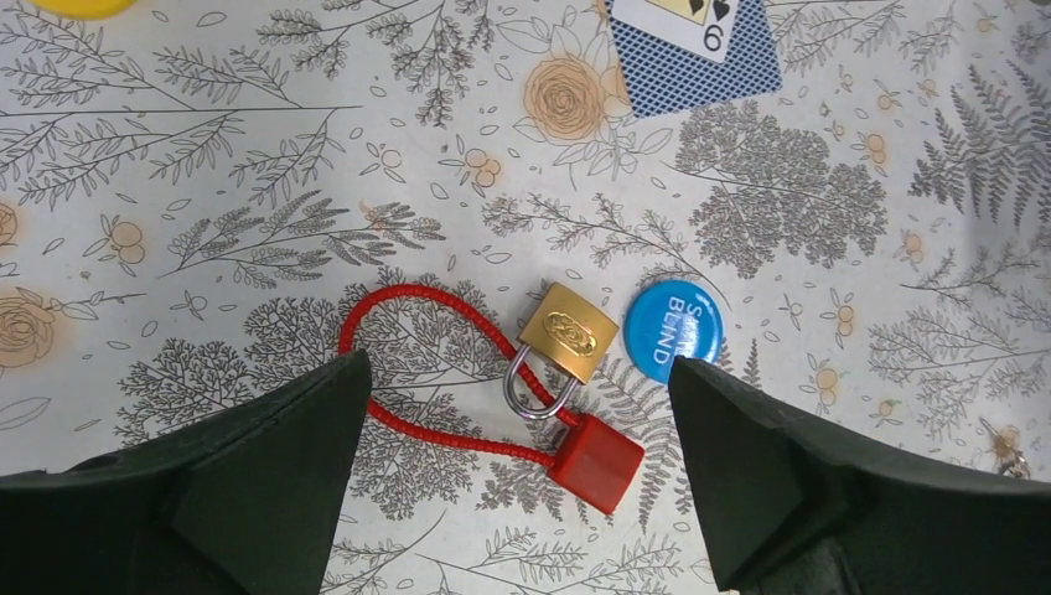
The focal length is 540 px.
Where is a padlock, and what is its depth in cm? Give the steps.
Position in the image: (570, 331)
Opposite edges: (519, 336), (588, 380)
Apparent size = √((588 − 519)² + (380 − 336)²) = 82 px
Actual size ≈ 3.6 cm
Depth = focal length × actual size / apparent size = 540 × 3.6 / 82 = 23.7 cm
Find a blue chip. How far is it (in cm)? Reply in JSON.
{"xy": [673, 325], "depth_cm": 25.4}
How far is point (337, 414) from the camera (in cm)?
12.6
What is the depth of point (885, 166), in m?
0.292
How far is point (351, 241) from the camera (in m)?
0.225
